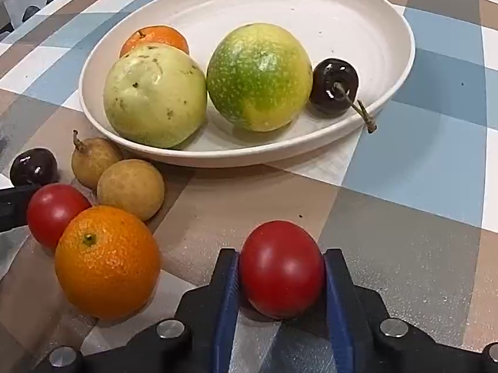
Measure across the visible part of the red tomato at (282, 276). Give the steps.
Physical size ≈ 3.3 cm
Edges: (269, 222), (293, 317)
Size in pixels = √((293 - 269)² + (317 - 222)²) = 98 px
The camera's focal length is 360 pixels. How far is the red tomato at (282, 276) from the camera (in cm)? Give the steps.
Depth = focal length · physical size / size in pixels = 360 · 3.3 / 98 = 12.1 cm
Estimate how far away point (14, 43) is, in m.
0.357
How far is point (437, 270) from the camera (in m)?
0.145
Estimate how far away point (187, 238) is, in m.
0.165
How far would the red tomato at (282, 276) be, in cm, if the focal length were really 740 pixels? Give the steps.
Depth = focal length · physical size / size in pixels = 740 · 3.3 / 98 = 24.9 cm
